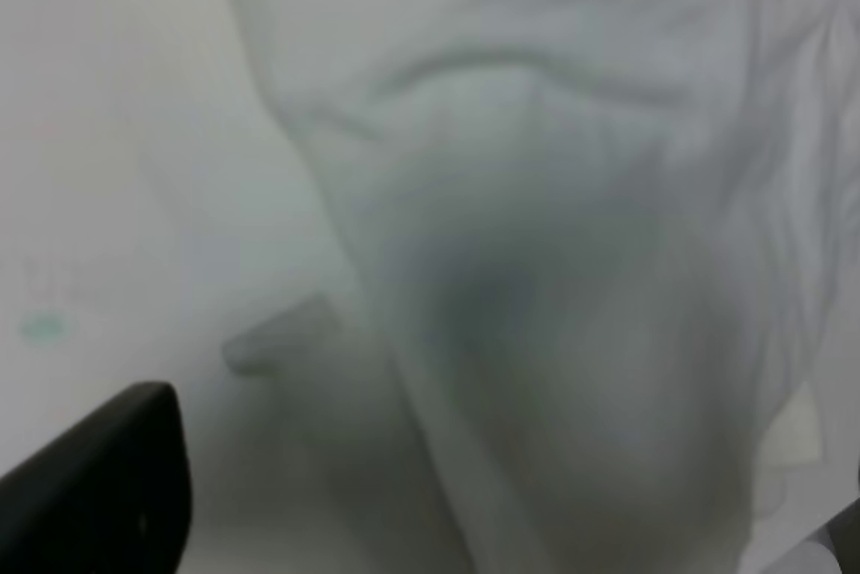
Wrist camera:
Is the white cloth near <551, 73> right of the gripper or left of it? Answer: right
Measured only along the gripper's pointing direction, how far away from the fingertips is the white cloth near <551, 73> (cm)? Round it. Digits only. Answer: 16
